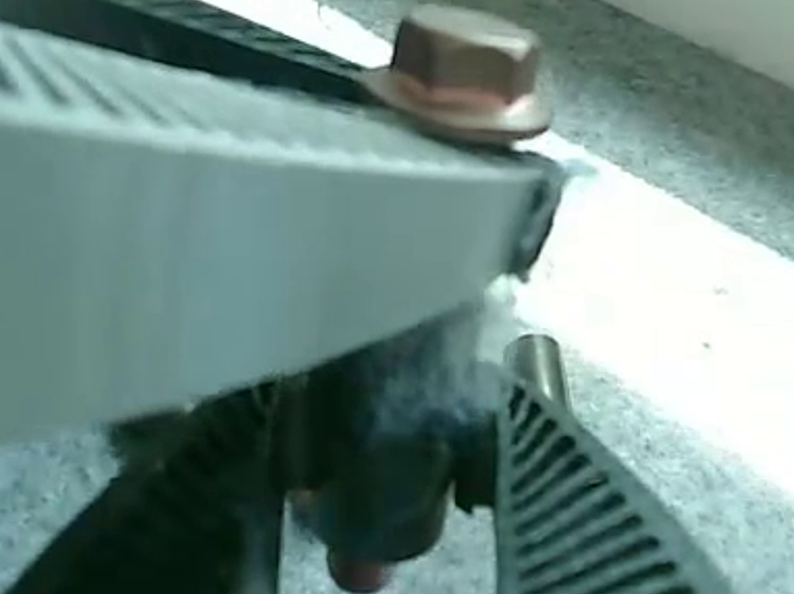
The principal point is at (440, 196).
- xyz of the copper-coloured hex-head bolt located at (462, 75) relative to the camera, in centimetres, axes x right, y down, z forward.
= [0.2, -1.2, 9.4]
